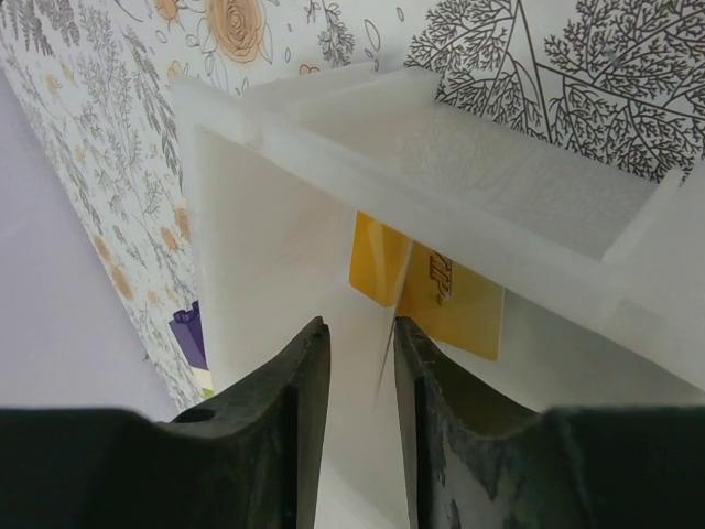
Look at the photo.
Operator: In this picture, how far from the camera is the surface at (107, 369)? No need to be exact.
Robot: ~52 cm
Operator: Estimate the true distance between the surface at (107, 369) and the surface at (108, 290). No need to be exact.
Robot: ~9 cm
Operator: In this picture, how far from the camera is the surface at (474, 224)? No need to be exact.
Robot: ~8 cm
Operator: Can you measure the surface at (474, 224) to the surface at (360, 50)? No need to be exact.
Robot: ~12 cm
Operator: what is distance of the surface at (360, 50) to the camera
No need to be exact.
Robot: ~18 cm
